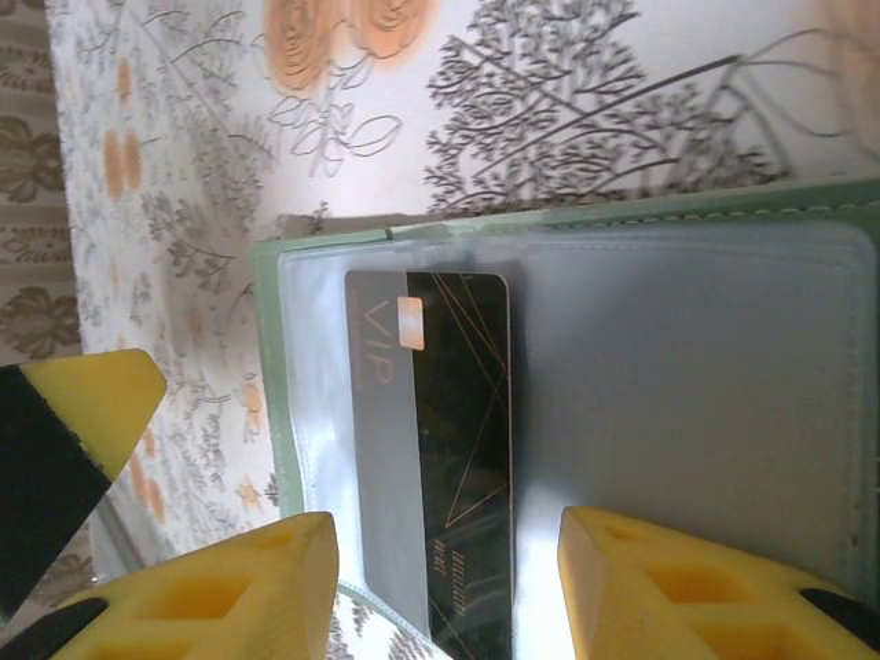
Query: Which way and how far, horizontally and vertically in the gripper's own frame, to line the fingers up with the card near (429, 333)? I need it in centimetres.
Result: 0.4 centimetres to the left and 2.3 centimetres up.
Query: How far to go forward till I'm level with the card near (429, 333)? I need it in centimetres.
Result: 3.3 centimetres.
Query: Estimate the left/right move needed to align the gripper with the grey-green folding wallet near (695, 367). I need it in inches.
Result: 1.4 inches to the right.
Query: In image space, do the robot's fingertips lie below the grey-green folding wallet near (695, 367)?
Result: Yep.
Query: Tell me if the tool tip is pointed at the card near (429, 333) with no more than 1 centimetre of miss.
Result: Nope.
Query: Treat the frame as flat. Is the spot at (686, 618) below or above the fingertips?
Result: Below.
